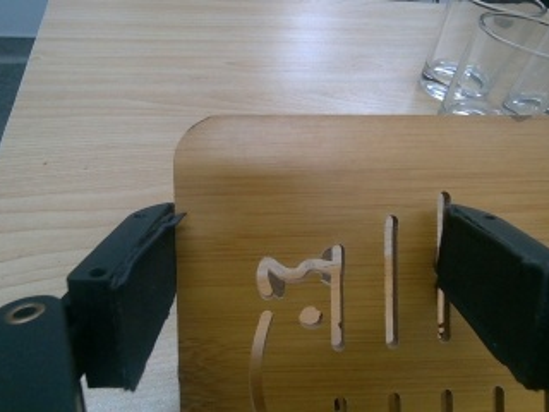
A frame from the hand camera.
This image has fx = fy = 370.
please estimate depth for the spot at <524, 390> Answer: About 93 millimeters.
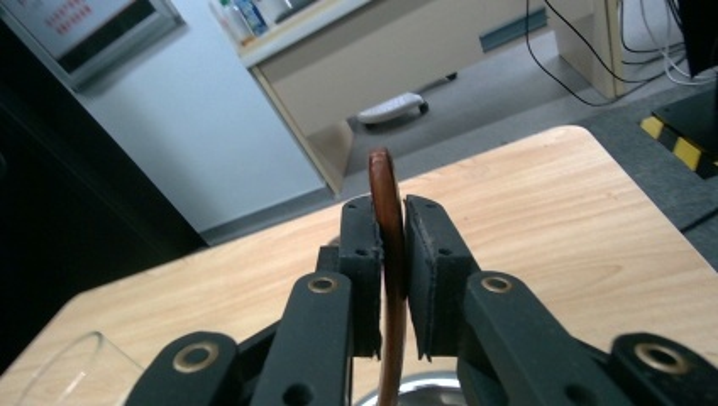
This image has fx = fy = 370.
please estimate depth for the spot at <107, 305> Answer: About 537 millimeters.
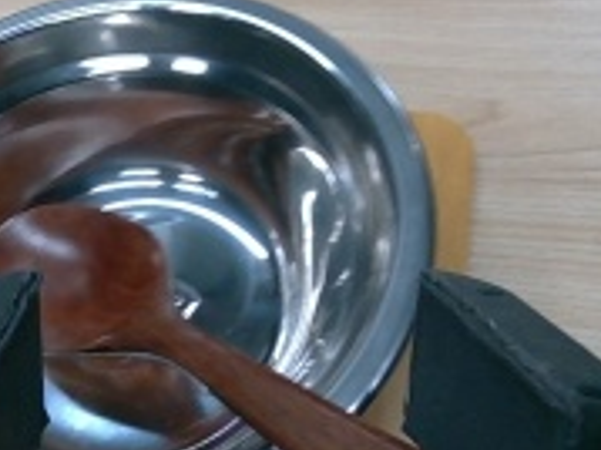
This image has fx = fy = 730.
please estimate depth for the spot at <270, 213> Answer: About 184 millimeters.
